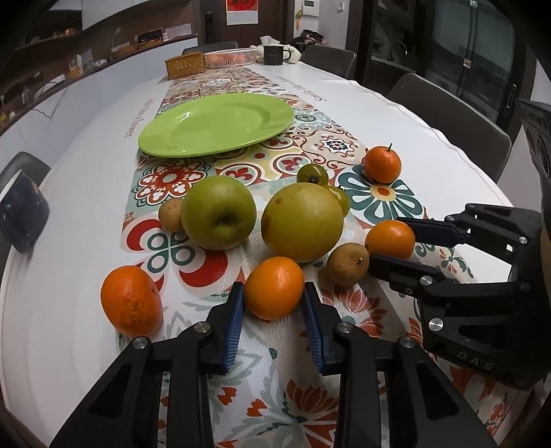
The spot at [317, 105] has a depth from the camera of 13.2in.
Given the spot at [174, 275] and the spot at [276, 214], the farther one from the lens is the spot at [174, 275].
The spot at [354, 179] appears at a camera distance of 7.7in.
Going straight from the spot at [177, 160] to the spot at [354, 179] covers 7.7in.
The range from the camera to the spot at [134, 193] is 7.3in.
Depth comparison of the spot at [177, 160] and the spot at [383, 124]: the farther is the spot at [383, 124].
